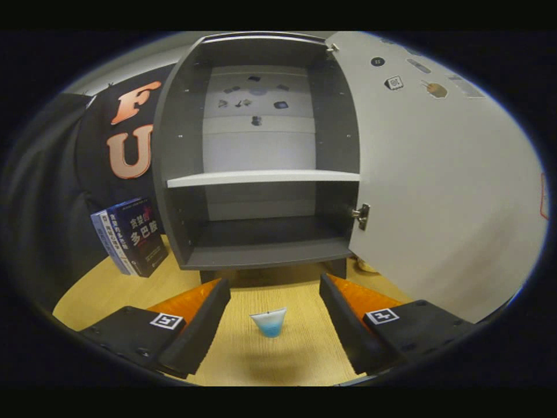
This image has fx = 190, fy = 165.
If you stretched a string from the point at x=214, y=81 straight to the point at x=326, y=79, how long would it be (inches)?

I get 15.3 in.

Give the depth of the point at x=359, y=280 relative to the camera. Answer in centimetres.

Somewhere near 46.9 cm.

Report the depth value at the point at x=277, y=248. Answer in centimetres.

Looks like 48.6 cm.

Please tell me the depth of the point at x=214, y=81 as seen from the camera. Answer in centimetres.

It's about 50.7 cm away.

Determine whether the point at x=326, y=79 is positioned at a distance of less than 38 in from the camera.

Yep.

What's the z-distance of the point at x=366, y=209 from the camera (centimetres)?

Somewhere near 37.5 cm.

